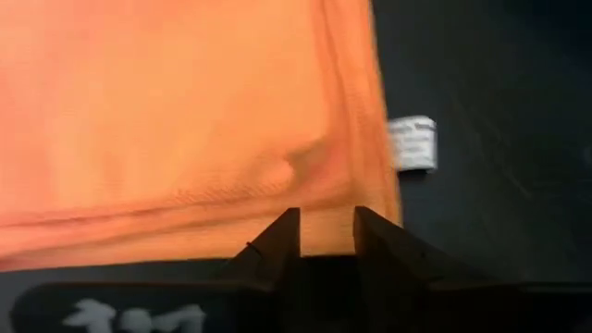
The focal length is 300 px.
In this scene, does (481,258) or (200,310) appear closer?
(200,310)

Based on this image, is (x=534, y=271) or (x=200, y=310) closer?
(x=200, y=310)

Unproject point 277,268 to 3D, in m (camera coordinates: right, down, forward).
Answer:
(-0.004, 0.021, 0.063)

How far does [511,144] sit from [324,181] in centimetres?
7.9

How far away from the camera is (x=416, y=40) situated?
140 millimetres

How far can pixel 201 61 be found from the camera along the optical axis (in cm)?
15.1

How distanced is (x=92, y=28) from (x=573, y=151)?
0.241 metres

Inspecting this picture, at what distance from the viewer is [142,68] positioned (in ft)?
0.511

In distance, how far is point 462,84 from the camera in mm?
131

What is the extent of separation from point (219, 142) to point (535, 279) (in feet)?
0.457

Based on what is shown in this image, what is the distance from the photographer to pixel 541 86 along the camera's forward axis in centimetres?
12.6

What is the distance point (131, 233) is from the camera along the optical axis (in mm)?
140

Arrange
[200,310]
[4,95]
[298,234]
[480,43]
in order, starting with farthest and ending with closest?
[4,95] > [480,43] > [298,234] > [200,310]

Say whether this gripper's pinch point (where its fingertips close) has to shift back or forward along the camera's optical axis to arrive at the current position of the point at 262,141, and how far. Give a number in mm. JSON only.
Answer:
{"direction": "forward", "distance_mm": 28}

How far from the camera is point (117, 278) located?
0.140m

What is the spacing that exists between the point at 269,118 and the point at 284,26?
0.159ft

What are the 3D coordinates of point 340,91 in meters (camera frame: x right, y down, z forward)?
(0.020, -0.035, 0.136)

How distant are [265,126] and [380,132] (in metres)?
0.051

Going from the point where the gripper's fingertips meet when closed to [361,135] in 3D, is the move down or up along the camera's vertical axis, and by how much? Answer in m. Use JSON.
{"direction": "up", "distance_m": 0.033}

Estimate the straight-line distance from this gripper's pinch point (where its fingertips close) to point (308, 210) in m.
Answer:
0.020

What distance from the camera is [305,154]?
0.132 m

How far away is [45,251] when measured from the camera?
0.477ft

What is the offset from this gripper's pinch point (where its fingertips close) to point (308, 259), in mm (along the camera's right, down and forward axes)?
(-6, 20, 17)

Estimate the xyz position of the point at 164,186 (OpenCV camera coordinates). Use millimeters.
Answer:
(-62, 9, 140)

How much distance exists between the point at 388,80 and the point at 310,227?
0.248 ft

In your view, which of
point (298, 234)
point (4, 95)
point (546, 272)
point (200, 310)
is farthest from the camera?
point (4, 95)

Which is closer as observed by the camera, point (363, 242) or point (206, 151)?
point (363, 242)
